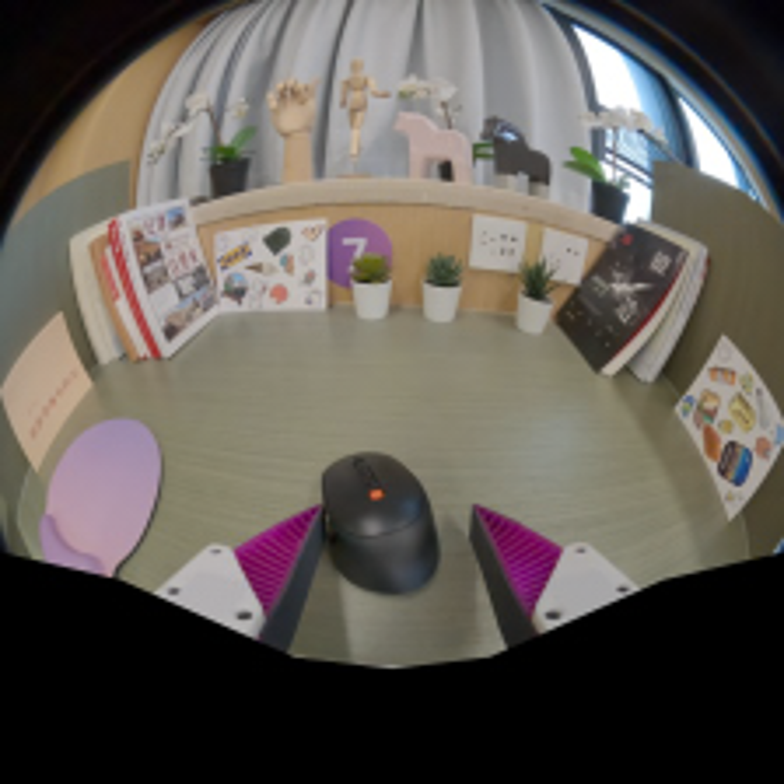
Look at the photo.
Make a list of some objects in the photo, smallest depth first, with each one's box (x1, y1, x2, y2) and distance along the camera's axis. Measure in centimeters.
black book: [556, 224, 690, 374]; 34.3 cm
black horse figurine: [480, 116, 550, 186]; 38.4 cm
pink horse figurine: [396, 112, 472, 182]; 39.1 cm
small potted succulent: [518, 259, 556, 332]; 40.4 cm
small potted succulent: [424, 256, 462, 322]; 42.7 cm
small potted succulent: [350, 252, 392, 318]; 42.9 cm
purple round sign: [329, 220, 392, 287]; 43.5 cm
sticker sheet: [214, 220, 329, 312]; 45.1 cm

